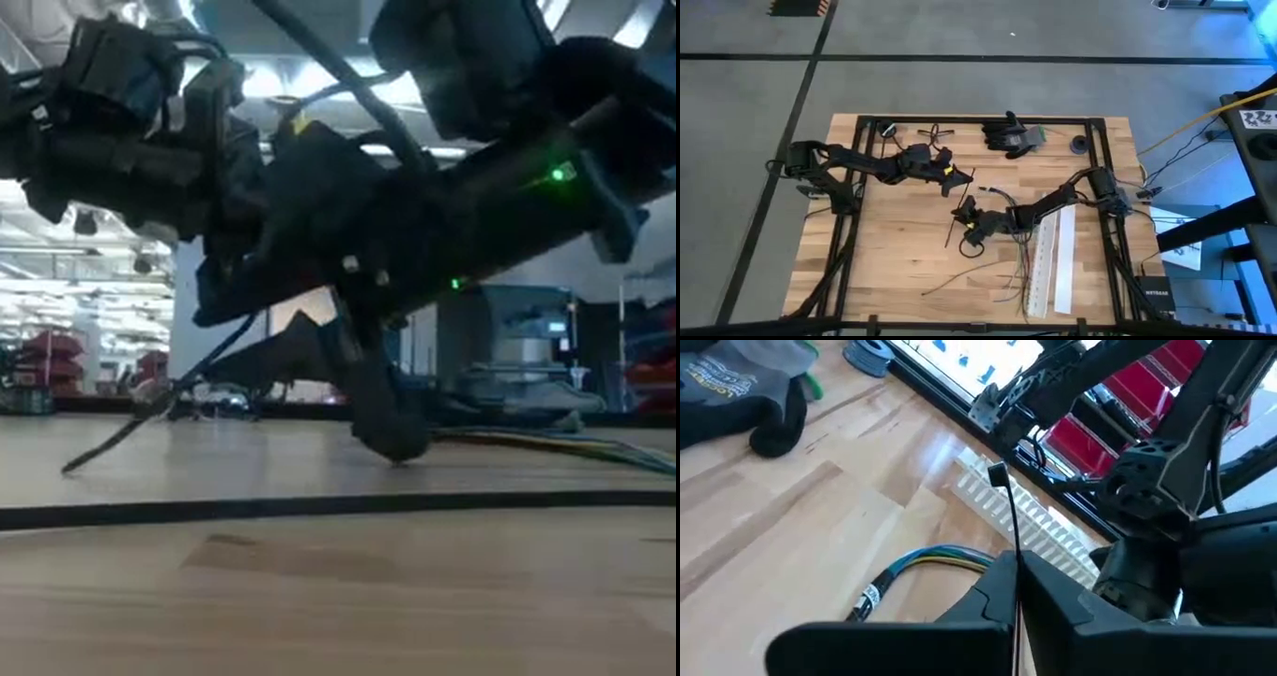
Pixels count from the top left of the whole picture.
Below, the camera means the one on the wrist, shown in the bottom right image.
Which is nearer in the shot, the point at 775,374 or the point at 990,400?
the point at 775,374

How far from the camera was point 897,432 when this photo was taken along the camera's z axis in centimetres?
41.5

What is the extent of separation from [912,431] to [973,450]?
0.397 feet

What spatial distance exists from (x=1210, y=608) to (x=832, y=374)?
1.557 feet

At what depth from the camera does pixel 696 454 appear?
0.221 meters

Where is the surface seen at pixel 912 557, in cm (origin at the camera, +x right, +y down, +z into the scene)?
(-6.3, 4.2, 27.5)

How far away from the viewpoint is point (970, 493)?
0.395 meters

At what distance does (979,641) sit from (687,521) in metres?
0.242

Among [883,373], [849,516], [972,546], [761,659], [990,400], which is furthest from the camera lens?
[990,400]

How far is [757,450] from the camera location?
252mm

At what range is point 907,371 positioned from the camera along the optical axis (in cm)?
52.4

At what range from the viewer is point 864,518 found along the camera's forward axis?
28.1 cm

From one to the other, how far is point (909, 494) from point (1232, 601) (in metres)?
0.294

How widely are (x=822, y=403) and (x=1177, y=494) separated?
0.379 m

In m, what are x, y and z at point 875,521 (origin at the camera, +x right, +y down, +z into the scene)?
(-0.101, 0.009, 0.289)

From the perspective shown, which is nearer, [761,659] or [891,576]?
[761,659]

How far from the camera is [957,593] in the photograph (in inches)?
11.60

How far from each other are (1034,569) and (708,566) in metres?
0.206

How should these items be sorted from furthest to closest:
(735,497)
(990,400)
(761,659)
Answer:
(990,400)
(735,497)
(761,659)

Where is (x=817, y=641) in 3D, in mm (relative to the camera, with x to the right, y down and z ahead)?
(-20, 16, 36)

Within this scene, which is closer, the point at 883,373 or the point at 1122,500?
the point at 1122,500

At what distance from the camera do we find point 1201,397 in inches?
9.99

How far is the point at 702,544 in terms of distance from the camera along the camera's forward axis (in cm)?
18.7
